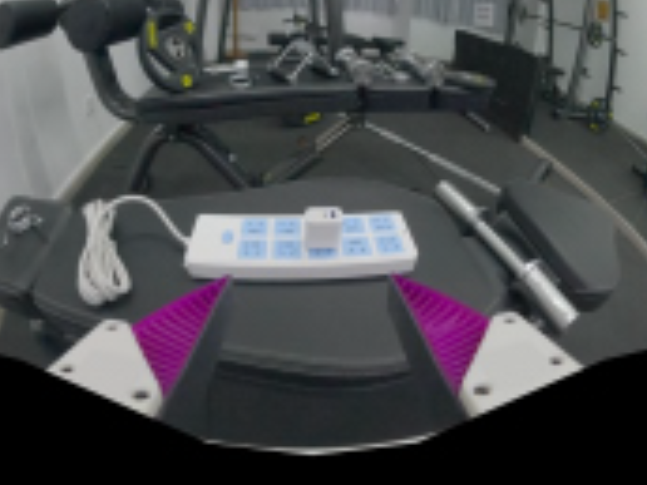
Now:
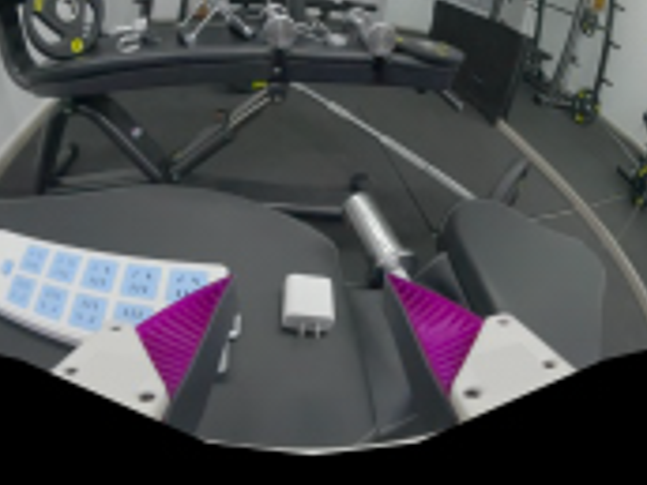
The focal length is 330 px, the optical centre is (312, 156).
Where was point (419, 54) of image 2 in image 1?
[462, 84]
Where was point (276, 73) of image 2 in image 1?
[358, 105]
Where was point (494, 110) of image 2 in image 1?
[517, 128]
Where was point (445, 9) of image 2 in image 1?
[465, 38]
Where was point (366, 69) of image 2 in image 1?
[425, 99]
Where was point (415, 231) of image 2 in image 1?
hidden
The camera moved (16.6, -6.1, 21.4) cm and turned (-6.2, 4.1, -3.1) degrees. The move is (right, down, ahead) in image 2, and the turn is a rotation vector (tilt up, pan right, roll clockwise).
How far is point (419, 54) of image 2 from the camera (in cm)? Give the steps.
In image 1: (462, 84)
Lens distortion: too large to triangulate
Estimated depth ≈ 75.4 cm
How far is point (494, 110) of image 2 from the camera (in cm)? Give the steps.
In image 1: (517, 128)
Lens distortion: too large to triangulate
Estimated depth ≈ 201.8 cm
